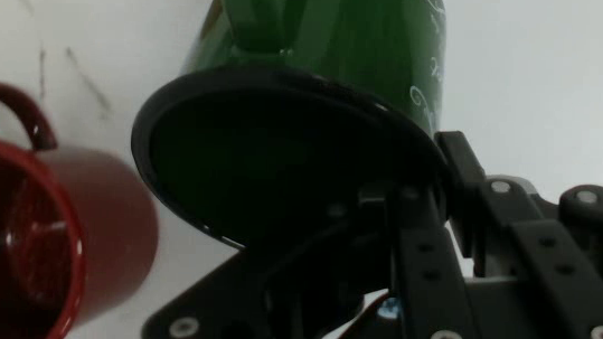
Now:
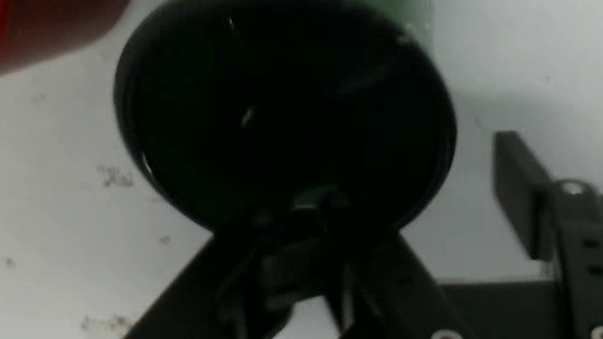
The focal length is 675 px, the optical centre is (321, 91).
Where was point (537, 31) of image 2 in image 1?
hidden
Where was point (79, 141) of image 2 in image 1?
out of view
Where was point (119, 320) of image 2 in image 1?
out of view
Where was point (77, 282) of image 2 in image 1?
out of view
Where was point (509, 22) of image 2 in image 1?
hidden
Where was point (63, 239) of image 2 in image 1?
out of view
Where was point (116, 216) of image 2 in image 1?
out of view
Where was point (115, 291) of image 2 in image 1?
out of view
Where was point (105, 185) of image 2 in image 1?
out of view
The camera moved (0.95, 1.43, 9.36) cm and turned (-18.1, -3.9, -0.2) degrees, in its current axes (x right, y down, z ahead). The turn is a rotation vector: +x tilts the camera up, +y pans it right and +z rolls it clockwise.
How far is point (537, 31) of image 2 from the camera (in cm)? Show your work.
Same point in image 1: hidden, so can't triangulate
Depth by eye ~ 23.5 cm
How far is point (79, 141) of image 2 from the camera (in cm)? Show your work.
Same point in image 1: out of view, so can't triangulate
Depth by eye ~ 27.8 cm
